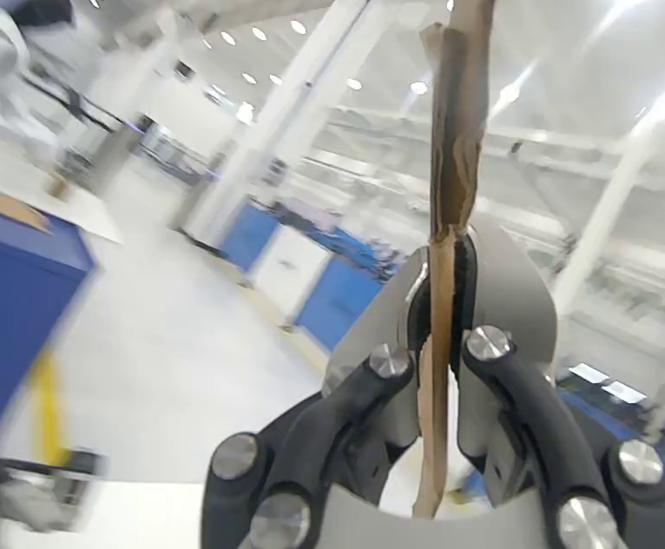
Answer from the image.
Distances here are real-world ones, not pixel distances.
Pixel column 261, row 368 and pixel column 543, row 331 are 4.0 meters apart.
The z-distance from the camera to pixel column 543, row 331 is 0.1 meters.
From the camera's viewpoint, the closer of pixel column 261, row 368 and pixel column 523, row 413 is pixel column 523, row 413.
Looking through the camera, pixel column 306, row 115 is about 5.3 meters away.
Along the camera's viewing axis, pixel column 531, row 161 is 4.8 meters out.
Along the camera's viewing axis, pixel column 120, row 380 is 2.7 meters out.
